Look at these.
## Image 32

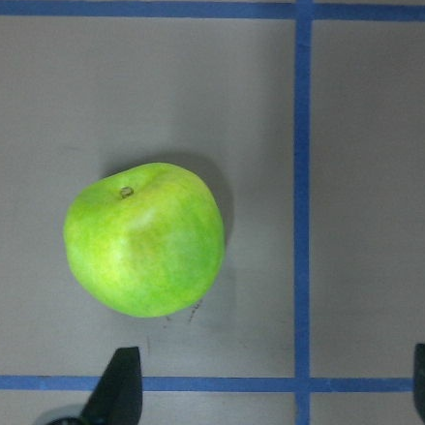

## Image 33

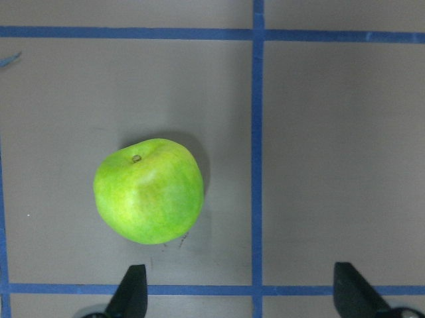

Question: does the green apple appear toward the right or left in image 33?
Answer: Left.

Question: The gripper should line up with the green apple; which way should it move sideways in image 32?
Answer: Left.

